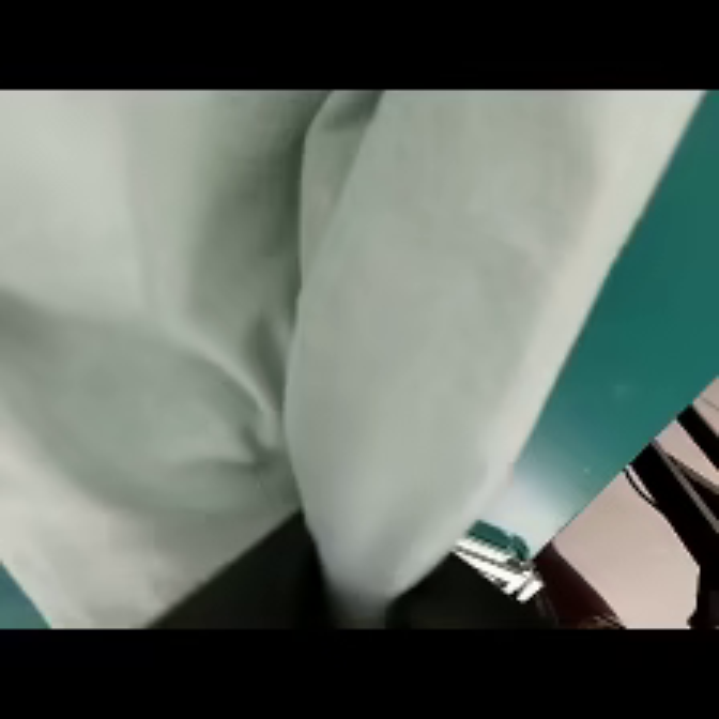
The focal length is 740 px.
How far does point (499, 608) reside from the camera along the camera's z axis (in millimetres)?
113
